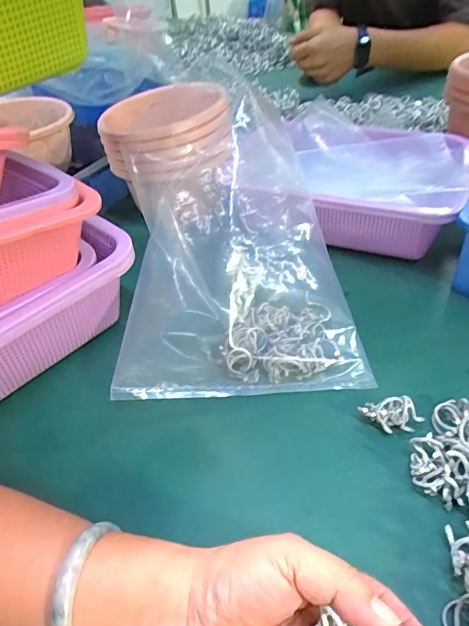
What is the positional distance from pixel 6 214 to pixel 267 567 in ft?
0.876

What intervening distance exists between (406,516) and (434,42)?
948mm

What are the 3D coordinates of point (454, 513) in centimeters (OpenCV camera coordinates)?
(14.4, 13.1, 29.2)

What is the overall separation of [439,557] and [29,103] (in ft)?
2.478

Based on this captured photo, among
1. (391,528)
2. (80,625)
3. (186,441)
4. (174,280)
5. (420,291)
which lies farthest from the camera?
(420,291)

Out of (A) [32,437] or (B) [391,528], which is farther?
(A) [32,437]

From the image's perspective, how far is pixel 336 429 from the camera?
1.144ft

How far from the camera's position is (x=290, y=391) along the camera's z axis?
37.4 centimetres

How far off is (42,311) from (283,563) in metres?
0.249

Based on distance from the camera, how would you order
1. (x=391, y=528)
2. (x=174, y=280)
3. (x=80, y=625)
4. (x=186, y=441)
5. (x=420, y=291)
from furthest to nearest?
(x=420, y=291), (x=174, y=280), (x=186, y=441), (x=391, y=528), (x=80, y=625)

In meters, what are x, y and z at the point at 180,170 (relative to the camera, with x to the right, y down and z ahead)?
(-0.058, -0.152, 0.481)

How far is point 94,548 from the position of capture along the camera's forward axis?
23.0 centimetres

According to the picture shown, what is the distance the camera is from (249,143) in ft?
1.685

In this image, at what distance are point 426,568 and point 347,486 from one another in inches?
2.63

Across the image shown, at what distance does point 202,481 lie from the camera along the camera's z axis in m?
0.326

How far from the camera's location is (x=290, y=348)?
0.393m

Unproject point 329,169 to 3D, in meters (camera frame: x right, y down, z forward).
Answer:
(0.118, -0.179, 0.566)

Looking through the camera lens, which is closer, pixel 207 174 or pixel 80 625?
pixel 80 625

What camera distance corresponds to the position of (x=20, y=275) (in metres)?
0.334

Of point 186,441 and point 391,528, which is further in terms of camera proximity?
point 186,441

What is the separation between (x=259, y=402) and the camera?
14.51 inches

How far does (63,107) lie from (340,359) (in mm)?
574

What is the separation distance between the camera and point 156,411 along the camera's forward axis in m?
0.363
